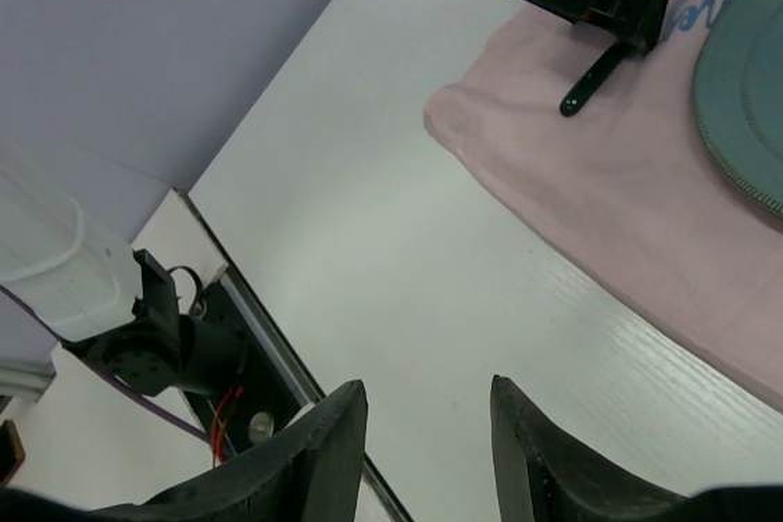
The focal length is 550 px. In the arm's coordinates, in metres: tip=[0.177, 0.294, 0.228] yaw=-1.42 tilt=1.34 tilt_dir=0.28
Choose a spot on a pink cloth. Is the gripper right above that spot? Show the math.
Pink cloth: at (782, 304)
Spot straight below the gripper: (621, 480)
Offset right in the picture ~ 0.098 m
Offset up in the picture ~ 0.079 m
Picture right, in the arm's axes = (cos(yaw), sin(yaw)) = (cos(-1.42), sin(-1.42)) = (0.150, -0.989)
Picture up, in the arm's axes = (-sin(yaw), cos(yaw)) = (0.989, 0.150)
Move = offset right * picture right + offset up * picture up = 0.098 * (0.150, -0.989) + 0.079 * (0.989, 0.150) = (0.093, -0.085) m
Target = tip + move = (0.177, 0.294) + (0.093, -0.085) = (0.270, 0.209) m
Length of the move = sqrt(0.093**2 + (-0.085)**2) = 0.126 m
Lined up (within 0.02 m)? 0.126 >= 0.02, so no
